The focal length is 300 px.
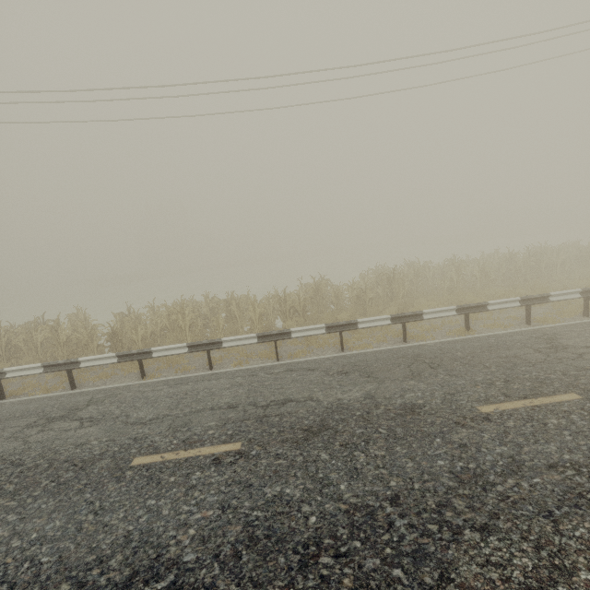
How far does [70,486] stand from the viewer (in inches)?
174

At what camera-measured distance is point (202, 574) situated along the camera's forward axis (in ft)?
9.88

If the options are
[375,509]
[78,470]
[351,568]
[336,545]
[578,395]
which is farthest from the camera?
[578,395]

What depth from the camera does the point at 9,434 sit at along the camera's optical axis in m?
6.15

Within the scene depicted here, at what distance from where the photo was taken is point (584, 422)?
4453 mm

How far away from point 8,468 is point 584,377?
34.5 feet

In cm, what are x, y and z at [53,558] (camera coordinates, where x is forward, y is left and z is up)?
(336, 276, -300)

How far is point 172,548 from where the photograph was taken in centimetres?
331

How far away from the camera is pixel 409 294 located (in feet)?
48.4

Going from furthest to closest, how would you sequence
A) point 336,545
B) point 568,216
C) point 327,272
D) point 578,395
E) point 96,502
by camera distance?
point 568,216 > point 327,272 > point 578,395 > point 96,502 > point 336,545

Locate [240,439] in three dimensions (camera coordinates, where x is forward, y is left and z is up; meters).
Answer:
(5.04, 0.94, -2.47)

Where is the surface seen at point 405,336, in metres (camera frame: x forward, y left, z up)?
(9.14, -3.41, -1.27)

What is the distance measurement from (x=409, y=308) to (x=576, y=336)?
556 cm

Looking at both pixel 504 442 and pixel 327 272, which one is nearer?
pixel 504 442

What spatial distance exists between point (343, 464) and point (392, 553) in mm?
1272

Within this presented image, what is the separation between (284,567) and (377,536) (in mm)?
1028

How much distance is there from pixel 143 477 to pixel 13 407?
5846 mm

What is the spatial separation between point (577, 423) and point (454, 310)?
482cm

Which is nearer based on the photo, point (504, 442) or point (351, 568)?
point (351, 568)

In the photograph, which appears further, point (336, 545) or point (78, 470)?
point (78, 470)
